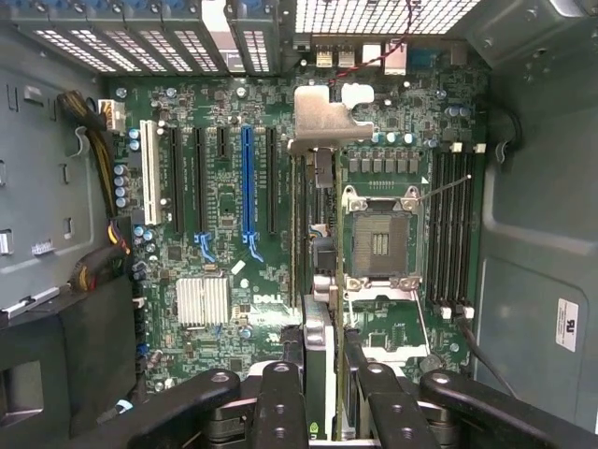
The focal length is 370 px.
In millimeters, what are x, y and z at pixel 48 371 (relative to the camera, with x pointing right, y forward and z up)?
(-144, 209, -82)

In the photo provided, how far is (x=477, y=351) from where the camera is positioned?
0.30 metres

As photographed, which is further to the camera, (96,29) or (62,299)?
(62,299)

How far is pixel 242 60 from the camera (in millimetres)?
269

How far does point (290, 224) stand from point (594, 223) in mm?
210

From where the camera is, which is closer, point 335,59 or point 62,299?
point 62,299

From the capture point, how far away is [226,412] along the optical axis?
9.5 cm

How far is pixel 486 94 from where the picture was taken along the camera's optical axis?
315 millimetres

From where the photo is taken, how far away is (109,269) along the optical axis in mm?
280

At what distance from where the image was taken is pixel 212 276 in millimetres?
326

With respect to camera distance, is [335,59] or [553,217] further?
[335,59]

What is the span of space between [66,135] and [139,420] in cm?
24.6

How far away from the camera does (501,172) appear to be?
12.03 inches

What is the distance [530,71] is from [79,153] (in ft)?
1.08

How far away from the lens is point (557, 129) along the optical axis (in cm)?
23.9

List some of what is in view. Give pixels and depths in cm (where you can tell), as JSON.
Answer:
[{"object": "processor socket", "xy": [377, 243], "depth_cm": 32.6}, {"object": "gpu", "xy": [321, 243]}]

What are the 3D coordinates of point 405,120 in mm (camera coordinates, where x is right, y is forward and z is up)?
(93, 315, 93)

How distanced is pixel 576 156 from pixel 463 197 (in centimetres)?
10.5
